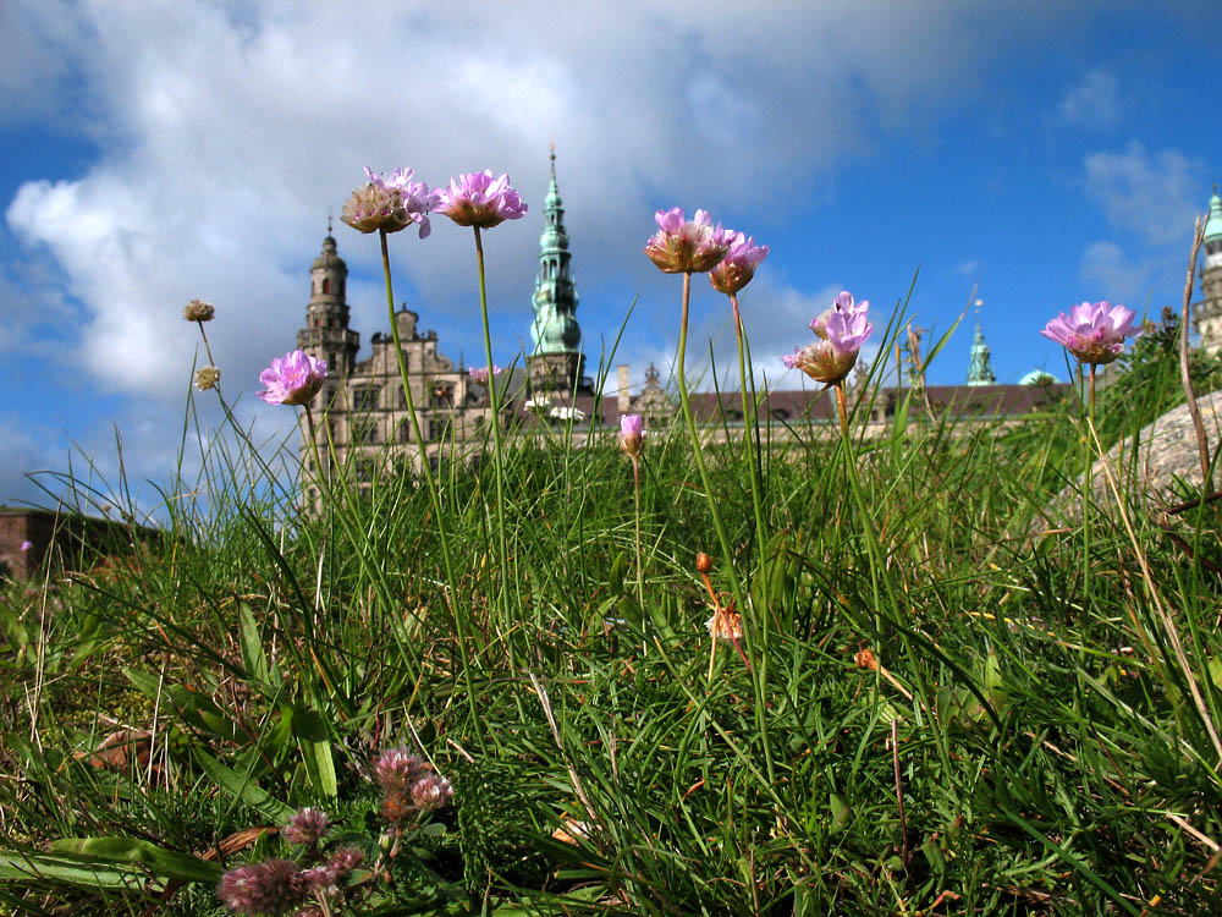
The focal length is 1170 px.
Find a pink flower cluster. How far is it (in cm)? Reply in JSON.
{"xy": [390, 203], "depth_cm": 26.5}
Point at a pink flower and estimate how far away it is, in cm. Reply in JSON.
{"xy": [1093, 331], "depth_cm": 27.1}
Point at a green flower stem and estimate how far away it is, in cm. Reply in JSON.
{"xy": [433, 497], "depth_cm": 27.2}
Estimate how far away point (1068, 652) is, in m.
0.254
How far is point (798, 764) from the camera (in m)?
0.239
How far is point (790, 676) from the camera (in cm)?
25.3
